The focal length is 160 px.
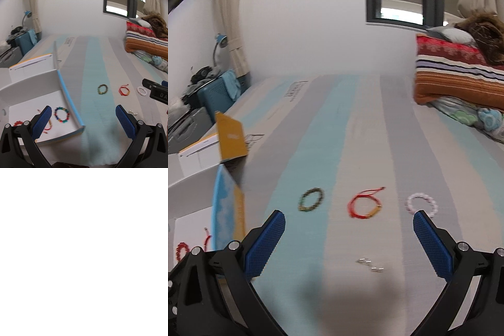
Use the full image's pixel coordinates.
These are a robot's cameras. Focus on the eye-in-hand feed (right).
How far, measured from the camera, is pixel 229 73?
0.851 metres

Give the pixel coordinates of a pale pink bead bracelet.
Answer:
(422, 203)

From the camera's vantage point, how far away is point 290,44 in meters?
0.877

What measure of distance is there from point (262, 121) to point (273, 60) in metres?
0.699

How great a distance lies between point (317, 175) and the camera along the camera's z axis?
16.12 inches

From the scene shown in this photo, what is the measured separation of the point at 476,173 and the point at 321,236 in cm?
48.9

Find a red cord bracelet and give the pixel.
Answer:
(365, 204)

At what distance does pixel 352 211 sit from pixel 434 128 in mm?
505

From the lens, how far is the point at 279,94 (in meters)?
0.885

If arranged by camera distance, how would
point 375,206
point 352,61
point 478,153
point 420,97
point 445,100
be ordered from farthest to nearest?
1. point 352,61
2. point 420,97
3. point 445,100
4. point 478,153
5. point 375,206

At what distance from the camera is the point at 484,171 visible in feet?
1.173

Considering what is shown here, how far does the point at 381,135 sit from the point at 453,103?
0.465 meters

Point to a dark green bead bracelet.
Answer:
(311, 199)

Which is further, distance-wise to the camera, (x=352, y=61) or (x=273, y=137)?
(x=352, y=61)

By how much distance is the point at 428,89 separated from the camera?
0.623 meters

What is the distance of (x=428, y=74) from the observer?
57.8 cm

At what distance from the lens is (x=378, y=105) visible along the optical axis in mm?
697

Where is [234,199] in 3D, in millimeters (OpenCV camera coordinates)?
(-237, 73, 308)

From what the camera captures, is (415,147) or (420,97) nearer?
(415,147)

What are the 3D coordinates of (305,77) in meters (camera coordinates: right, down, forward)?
(-0.233, -0.655, 1.004)
